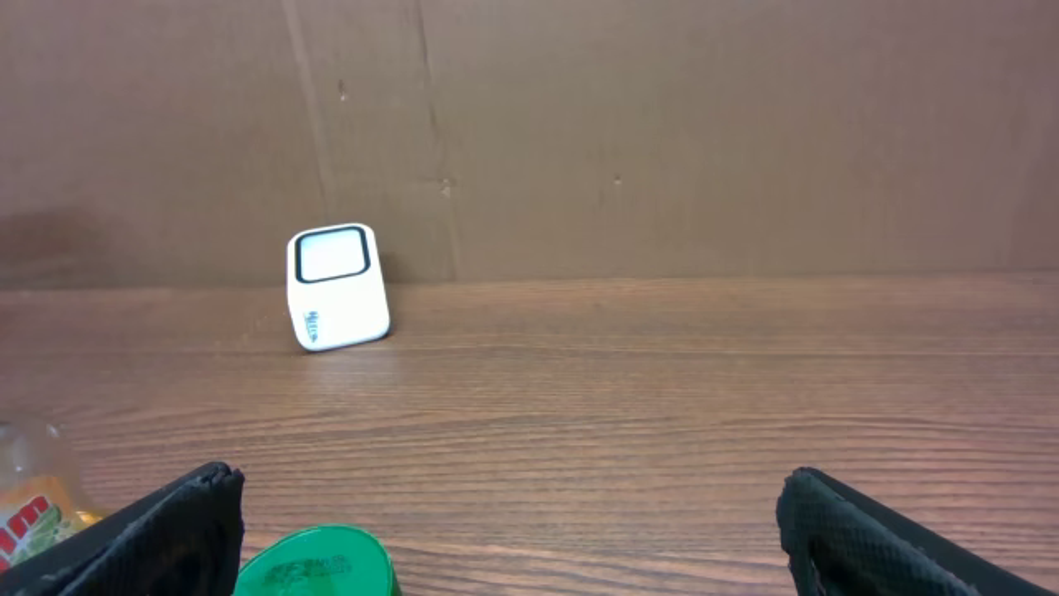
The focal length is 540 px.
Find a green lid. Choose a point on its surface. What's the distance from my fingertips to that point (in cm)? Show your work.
Where the fingertips would meet: pixel (523, 493), depth: about 9.5 cm
Green lid: pixel (328, 562), depth: about 20.7 cm
Forward = object depth - fingertip depth = 20.7 - 9.5 = 11.2 cm
Right of the fingertips: about -7.6 cm
Down from the fingertips: about 6.8 cm
Total distance = sqrt(forward^2 + right^2 + down^2) = sqrt(11.2^2 + (-7.6)^2 + 6.8^2) = 15.1 cm
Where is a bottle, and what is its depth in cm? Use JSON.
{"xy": [45, 510], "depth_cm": 22.7}
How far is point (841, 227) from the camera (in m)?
0.57
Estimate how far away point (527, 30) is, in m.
0.53
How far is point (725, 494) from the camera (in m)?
0.33
